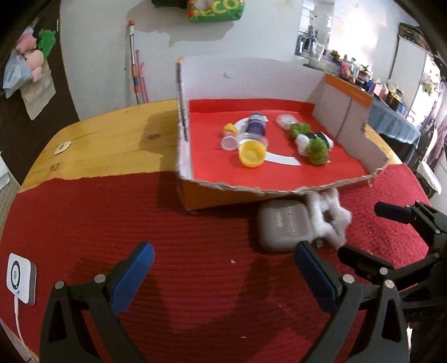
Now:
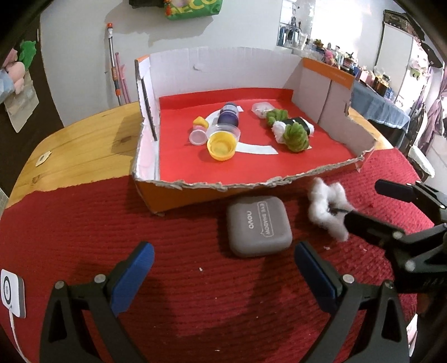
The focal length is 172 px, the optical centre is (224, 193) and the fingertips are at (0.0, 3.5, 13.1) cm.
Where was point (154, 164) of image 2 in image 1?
[187, 164]
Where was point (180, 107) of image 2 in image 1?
[209, 112]
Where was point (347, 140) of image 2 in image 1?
[362, 157]
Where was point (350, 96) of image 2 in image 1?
[367, 115]
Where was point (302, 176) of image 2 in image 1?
[324, 188]
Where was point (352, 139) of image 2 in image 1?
[366, 156]
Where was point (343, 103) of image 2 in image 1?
[361, 121]
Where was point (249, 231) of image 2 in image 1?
[278, 229]
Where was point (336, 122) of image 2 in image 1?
[353, 139]
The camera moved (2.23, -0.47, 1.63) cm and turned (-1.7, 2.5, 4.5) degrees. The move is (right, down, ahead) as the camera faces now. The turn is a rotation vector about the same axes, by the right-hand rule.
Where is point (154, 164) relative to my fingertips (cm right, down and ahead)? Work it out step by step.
In image 1: (187, 164)
Lens distortion: too large to triangulate
Depth ≈ 17.2 cm
Right of the camera ≈ -7.5 cm
Down from the camera ≈ -3.2 cm
Offset = (right, down, depth) − fingertips = (-7.5, -3.2, 17.2) − (0.0, 3.5, 13.1) = (-7.5, -6.7, 4.1) cm
Would closing now pinch that exact spot? no
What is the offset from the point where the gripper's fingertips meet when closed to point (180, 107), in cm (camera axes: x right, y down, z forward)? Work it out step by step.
In image 1: (209, 112)
Lens distortion: too large to triangulate
Depth ≈ 25.8 cm
Right of the camera ≈ -7.4 cm
Down from the camera ≈ -14.5 cm
Offset = (right, down, depth) − fingertips = (-7.4, -14.5, 25.8) − (0.0, 3.5, 13.1) = (-7.4, -18.0, 12.7) cm
Would closing now pinch that exact spot? no
